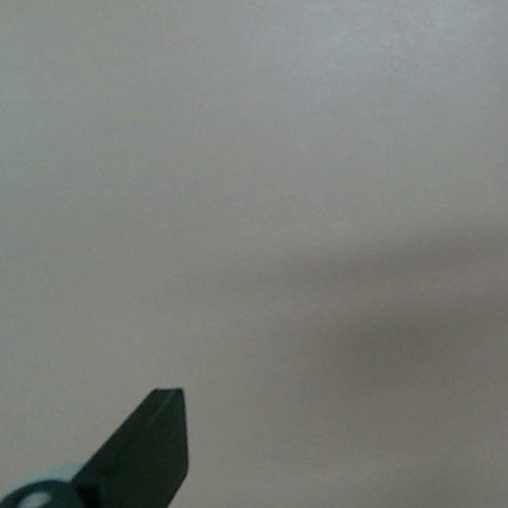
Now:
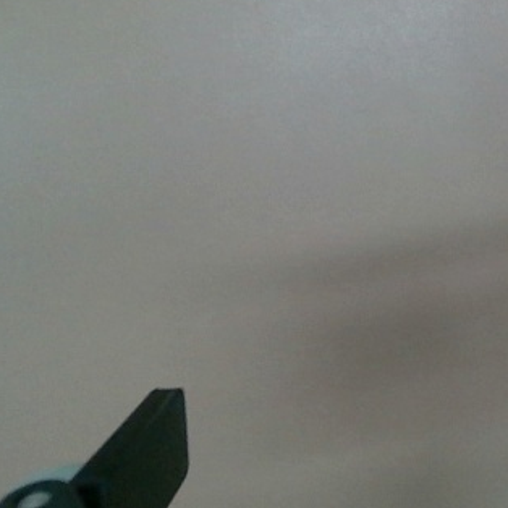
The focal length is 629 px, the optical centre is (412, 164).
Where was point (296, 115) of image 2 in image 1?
[321, 121]
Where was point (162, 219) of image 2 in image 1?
[181, 222]
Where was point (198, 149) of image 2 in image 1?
[220, 153]
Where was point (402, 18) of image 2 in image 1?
[432, 26]
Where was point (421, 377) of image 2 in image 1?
[439, 392]
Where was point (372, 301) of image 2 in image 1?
[392, 313]
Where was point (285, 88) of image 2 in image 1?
[311, 93]
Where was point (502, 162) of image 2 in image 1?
out of view
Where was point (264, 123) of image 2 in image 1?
[288, 128]
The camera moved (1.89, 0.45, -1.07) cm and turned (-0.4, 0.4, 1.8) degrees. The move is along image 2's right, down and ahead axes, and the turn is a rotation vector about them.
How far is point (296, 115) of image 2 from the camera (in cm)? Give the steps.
Match in image 1: (321, 121)
Lens distortion: small
Without the rotation = (321, 121) rotated by (0.4, -0.4, -1.8) degrees = (315, 119)
Parallax in x = 315 - 296 = 19 px
Pixels from centre = 315 - 412 = -97 px
Depth = (focal length * move right - pixels from centre * move ahead) / parallax = (629 * 1.89 - (-97) * (-1.07)) / 19 = (1188.81 - 103.79) / 19 = 1085.02 / 19 = 57.1 cm
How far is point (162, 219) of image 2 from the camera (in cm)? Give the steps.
Match in image 1: (181, 222)
Lens distortion: small
Without the rotation = (181, 222) rotated by (0.4, -0.4, -1.8) degrees = (178, 225)
Parallax in x = 178 - 162 = 16 px
Pixels from centre = 178 - 412 = -234 px
Depth = (focal length * move right - pixels from centre * move ahead) / parallax = (629 * 1.89 - (-234) * (-1.07)) / 16 = (1188.81 - 250.38) / 16 = 938.43 / 16 = 58.7 cm
